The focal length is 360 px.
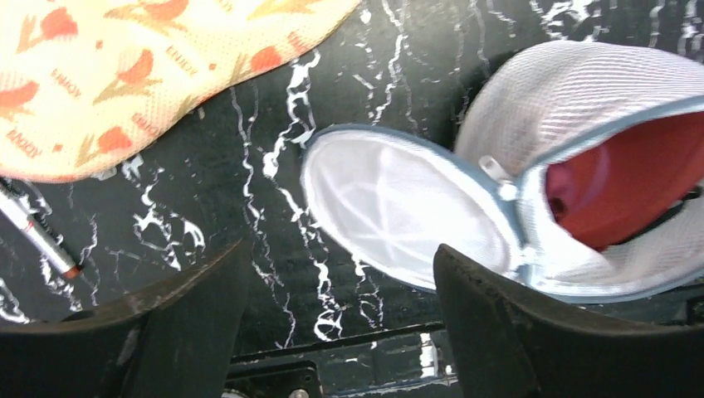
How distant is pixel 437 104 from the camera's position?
0.926ft

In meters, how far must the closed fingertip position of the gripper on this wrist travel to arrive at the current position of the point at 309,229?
0.162

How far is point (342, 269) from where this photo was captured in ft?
1.072

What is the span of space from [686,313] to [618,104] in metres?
0.374

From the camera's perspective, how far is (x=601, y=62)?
0.626 feet

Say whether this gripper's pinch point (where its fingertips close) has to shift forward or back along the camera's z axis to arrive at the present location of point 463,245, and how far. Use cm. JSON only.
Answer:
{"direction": "forward", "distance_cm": 5.3}

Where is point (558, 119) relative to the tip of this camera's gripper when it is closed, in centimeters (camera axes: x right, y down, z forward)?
(11.1, -6.1, 3.4)

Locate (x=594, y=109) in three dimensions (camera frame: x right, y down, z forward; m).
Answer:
(0.122, -0.046, 0.174)

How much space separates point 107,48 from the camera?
0.225m

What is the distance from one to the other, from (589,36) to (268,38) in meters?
0.245

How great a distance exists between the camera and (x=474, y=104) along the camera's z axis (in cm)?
26.6

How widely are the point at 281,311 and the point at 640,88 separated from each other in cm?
30.5

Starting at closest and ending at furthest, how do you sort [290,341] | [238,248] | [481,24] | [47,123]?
[238,248] < [47,123] < [481,24] < [290,341]

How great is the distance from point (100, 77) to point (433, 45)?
230mm

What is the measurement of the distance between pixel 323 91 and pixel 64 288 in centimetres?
27.8

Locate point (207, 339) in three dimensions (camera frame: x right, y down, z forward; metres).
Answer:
(-0.038, 0.038, 0.099)

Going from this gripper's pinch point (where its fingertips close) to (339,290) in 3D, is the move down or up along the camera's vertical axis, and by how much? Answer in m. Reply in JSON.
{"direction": "down", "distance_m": 0.064}

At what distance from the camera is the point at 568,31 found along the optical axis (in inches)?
10.73

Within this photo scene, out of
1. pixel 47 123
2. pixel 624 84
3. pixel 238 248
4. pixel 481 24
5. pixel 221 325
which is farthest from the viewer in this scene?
pixel 481 24

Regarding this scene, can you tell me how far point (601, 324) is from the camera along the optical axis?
63 millimetres

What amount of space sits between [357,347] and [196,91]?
0.278 meters

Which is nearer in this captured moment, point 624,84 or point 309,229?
point 624,84

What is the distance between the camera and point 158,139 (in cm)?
27.0

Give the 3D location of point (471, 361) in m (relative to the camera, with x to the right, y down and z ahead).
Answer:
(0.035, 0.044, 0.097)

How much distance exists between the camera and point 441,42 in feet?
0.874

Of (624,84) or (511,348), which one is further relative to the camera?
(624,84)

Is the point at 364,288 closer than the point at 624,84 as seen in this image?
No
